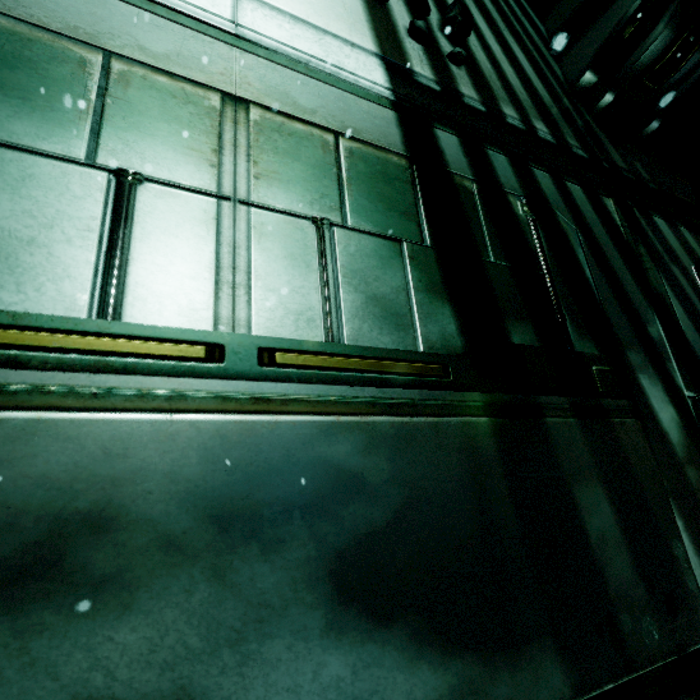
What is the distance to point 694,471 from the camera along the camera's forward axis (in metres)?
1.41

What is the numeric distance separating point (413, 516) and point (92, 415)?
0.64 m

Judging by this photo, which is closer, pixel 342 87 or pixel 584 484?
pixel 584 484

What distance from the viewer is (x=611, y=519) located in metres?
1.12

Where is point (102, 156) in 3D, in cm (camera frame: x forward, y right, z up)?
(85, -51, 40)

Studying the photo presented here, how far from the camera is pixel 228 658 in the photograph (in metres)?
0.63

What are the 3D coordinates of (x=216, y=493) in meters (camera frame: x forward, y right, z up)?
(0.71, -0.23, -0.25)

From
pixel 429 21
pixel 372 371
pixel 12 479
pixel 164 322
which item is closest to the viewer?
pixel 12 479

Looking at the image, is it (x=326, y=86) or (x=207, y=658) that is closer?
(x=207, y=658)

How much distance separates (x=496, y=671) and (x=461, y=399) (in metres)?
0.57

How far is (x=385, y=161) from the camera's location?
1.26 m

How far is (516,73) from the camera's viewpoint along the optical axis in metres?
1.94

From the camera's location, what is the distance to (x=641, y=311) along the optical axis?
1654 mm

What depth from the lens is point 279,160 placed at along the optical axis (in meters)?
1.07

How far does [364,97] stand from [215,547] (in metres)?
1.35

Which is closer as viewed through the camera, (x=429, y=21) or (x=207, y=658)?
(x=207, y=658)

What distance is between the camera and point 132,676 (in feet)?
1.88

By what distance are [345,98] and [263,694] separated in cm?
148

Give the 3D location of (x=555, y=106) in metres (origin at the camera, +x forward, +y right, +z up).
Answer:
(2.01, 1.00, 1.19)

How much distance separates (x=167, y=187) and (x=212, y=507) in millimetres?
676

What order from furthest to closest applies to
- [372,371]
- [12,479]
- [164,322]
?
[372,371] → [164,322] → [12,479]

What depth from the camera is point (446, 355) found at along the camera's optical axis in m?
1.07

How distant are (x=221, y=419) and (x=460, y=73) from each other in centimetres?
172
